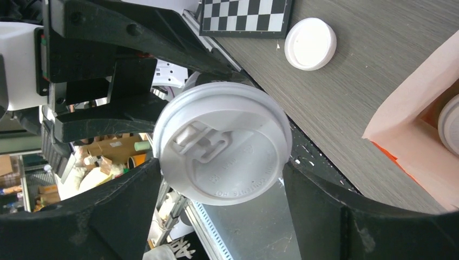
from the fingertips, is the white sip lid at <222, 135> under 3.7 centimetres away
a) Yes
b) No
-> a) Yes
